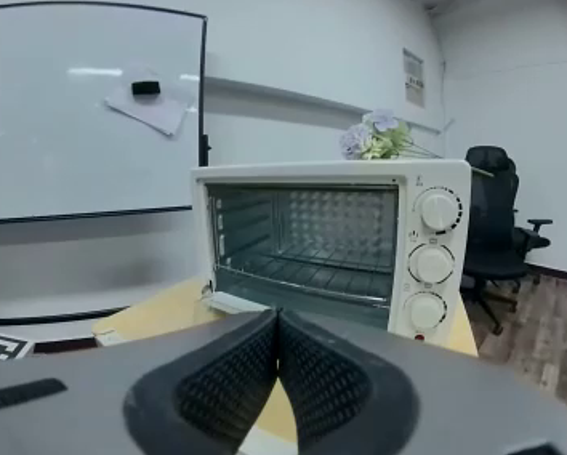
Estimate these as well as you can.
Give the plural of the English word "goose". Geese
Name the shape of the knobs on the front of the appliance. Round
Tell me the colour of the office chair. Black
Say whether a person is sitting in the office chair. No, it's empty
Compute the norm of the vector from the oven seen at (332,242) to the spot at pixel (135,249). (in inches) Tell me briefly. The distance is about 41.7 in.
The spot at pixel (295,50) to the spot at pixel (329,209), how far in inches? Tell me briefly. Somewhere around 48.7 in.
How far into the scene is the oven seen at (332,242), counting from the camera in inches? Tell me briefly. Around 22.3 in.
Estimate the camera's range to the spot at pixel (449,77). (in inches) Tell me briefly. Estimated at 85.1 in.
